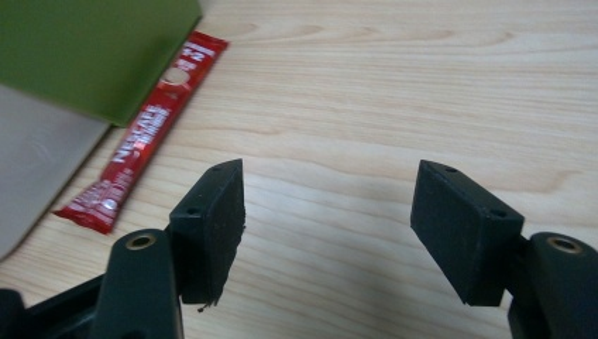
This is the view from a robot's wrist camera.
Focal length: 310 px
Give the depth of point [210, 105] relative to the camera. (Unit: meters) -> Approximately 0.19 m
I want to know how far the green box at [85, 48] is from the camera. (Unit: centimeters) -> Approximately 15 cm
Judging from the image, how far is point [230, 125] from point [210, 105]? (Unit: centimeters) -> Approximately 2 cm
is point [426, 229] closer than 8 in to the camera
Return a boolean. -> True
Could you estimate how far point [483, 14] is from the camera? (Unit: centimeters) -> Approximately 20 cm
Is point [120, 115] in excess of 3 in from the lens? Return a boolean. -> True
